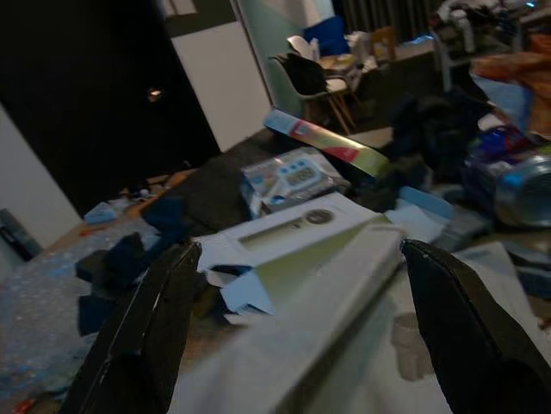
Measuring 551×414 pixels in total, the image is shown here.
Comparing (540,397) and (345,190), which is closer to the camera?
(540,397)

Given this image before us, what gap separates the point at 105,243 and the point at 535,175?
367mm

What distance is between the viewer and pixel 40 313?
304mm

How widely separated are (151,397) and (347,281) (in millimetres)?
145

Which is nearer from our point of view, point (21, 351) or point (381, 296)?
point (381, 296)

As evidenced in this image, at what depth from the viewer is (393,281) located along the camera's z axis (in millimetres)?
209

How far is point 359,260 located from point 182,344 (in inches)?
5.68

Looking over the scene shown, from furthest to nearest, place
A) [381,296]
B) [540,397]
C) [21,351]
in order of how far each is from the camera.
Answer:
[21,351], [381,296], [540,397]

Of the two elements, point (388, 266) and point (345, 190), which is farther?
point (345, 190)

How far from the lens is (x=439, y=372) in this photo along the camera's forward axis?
0.276 feet

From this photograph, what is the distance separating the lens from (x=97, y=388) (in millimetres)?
61

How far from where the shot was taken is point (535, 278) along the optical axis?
7.67 inches

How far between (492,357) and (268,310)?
0.136 meters

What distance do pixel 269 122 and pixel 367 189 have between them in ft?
0.484

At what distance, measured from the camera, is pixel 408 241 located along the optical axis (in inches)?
4.18

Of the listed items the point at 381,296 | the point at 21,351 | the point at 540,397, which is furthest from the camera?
the point at 21,351

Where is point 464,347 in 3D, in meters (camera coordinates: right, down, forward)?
(0.041, 0.031, 0.074)

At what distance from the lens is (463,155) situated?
0.298 metres

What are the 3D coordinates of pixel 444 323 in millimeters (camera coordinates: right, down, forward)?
(41, 29, 82)

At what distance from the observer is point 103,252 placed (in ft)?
0.887

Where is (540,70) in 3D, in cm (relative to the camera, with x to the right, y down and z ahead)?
(19.3, -9.5, 25.1)

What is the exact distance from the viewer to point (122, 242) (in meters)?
0.261

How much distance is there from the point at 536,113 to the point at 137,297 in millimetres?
293
